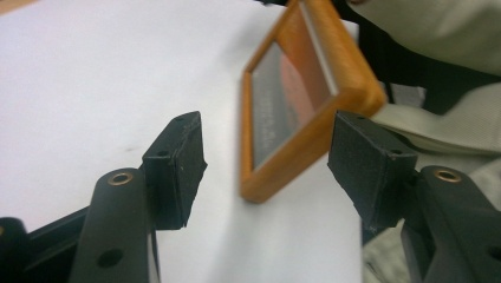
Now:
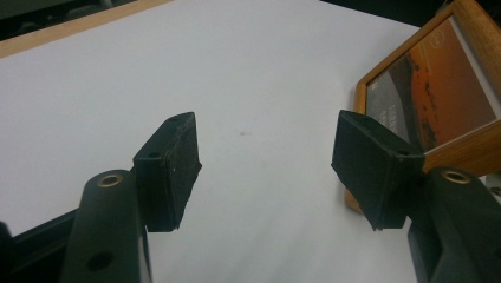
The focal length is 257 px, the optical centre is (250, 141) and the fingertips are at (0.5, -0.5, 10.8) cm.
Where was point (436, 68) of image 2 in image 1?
[295, 52]
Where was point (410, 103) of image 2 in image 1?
[280, 87]
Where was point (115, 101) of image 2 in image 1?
out of view
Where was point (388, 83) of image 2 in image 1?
[265, 69]
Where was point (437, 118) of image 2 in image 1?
[297, 99]
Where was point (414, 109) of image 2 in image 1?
[282, 93]
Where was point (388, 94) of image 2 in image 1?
[265, 81]
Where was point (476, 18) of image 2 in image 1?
[316, 2]
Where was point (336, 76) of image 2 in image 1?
[222, 67]
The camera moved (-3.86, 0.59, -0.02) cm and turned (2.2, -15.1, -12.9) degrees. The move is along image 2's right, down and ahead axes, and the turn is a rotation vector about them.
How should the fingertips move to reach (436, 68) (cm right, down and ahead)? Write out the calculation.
Same point in image 1: (295, 52)
Lens distortion: small
With the camera's turn undone = (295, 52) rotated by (-2.2, 15.1, 12.9) degrees = (389, 76)
Disparity in x = 389 - 436 = -47 px
Pixels from centre = 389 - 250 = 139 px
Depth = (focal length × move right - pixels from centre × move ahead) / disparity = (257 × (-3.86) - 139 × (-0.02)) / (-47) = (-992.02 - (-2.78)) / (-47) = -989.24 / (-47) = 21.0 cm
Right of the camera ≈ 15.4 cm
Down from the camera ≈ -6.0 cm
Offset = (right, down, depth) - fingertips = (15.4, -6.0, 21.0) - (0.5, -0.5, 10.8) = (14.9, -5.5, 10.2) cm
Would the fingertips close on that exact spot? no
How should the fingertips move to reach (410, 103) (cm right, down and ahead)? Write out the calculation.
Same point in image 1: (280, 87)
Lens distortion: small
With the camera's turn undone = (280, 87) rotated by (-2.2, 15.1, 12.9) degrees = (363, 110)
Disparity in x = 363 - 410 = -47 px
Pixels from centre = 363 - 250 = 113 px
Depth = (focal length × move right - pixels from centre × move ahead) / disparity = (257 × (-3.86) - 113 × (-0.02)) / (-47) = (-992.02 - (-2.26)) / (-47) = -989.76 / (-47) = 21.1 cm
Right of the camera = (x - centre x) × depth / focal length = (410 - 250) × 21.1 / 257 = 13.1 cm
Down from the camera = (y - centre y) × depth / focal length = (103 - 141) × 21.1 / 257 = -3.1 cm
Offset = (right, down, depth) - fingertips = (13.1, -3.1, 21.1) - (0.5, -0.5, 10.8) = (12.6, -2.6, 10.3) cm
Would the fingertips close on that exact spot? no
